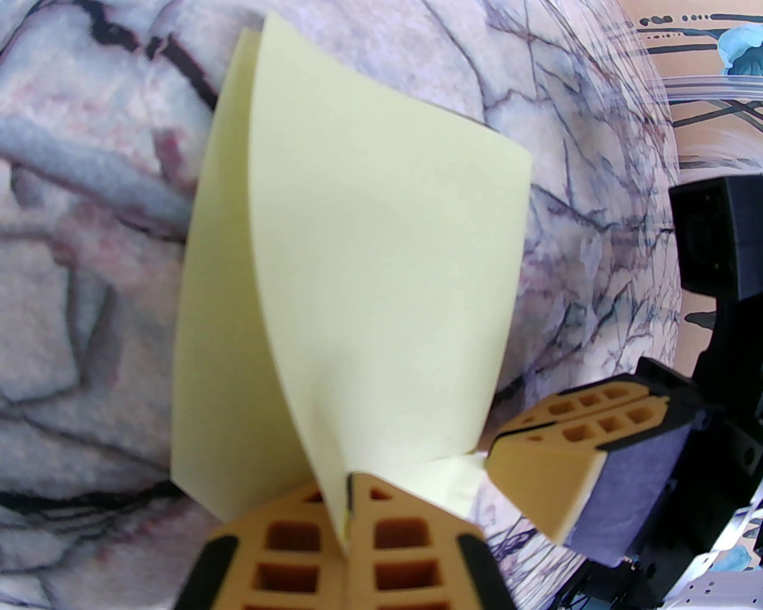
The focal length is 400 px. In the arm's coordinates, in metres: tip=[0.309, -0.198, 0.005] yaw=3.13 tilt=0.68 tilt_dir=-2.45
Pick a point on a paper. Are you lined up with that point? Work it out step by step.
Paper: pixel (388, 206)
Spot straight below the gripper: (325, 476)
Offset right in the image ≈ 0.014 m
Offset up in the image ≈ 0.065 m
Image right, in the arm's axes = (cos(yaw), sin(yaw)) = (cos(3.13), sin(3.13)) = (-1.000, 0.012)
Image up, in the arm's axes = (-sin(yaw), cos(yaw)) = (-0.012, -1.000)
Move = offset right × image right + offset up × image up = 0.014 × (-1.000, 0.012) + 0.065 × (-0.012, -1.000) = (-0.015, -0.065) m
New position = tip + move = (0.309, -0.198) + (-0.015, -0.065) = (0.294, -0.263) m
Distance to move = √((-0.015)² + (-0.065)²) = 0.067 m
Lined up (within 0.02 m)? 0.067 ≥ 0.02, so no
